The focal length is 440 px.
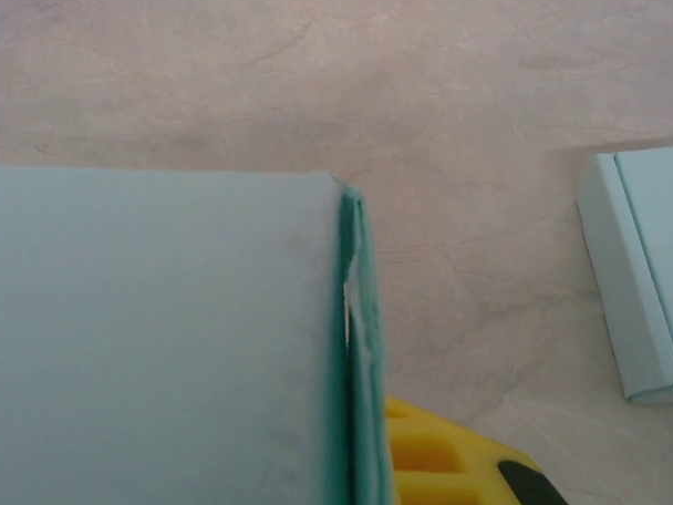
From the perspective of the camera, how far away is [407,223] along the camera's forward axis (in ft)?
0.80

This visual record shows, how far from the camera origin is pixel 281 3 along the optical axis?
343 millimetres

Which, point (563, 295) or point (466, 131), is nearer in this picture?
point (563, 295)

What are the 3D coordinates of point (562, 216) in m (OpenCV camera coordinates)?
(0.118, -0.019, 0.226)

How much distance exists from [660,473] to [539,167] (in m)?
0.15

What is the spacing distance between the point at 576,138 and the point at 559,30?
8.6 cm

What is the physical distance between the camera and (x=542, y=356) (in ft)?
0.66

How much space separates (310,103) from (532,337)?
20.0 cm

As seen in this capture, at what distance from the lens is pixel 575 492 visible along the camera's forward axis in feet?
0.58

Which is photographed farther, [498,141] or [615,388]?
[498,141]

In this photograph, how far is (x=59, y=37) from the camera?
0.39 metres

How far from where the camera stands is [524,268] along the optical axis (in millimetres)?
220

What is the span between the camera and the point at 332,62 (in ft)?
1.00

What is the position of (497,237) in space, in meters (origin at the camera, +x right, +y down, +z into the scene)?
(0.085, -0.008, 0.229)

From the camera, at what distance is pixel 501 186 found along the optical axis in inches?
9.46

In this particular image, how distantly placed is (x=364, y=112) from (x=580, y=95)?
12.8 cm

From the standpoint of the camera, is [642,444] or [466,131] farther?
[466,131]

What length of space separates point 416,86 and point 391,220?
9.9 cm

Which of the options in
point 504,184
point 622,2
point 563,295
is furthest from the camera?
point 622,2

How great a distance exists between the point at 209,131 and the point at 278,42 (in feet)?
0.29

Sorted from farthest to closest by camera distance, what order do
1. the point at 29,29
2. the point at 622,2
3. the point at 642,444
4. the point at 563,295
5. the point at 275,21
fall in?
1. the point at 29,29
2. the point at 275,21
3. the point at 622,2
4. the point at 563,295
5. the point at 642,444

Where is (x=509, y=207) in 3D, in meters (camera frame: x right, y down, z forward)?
(0.094, -0.024, 0.234)

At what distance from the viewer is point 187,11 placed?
36.4cm
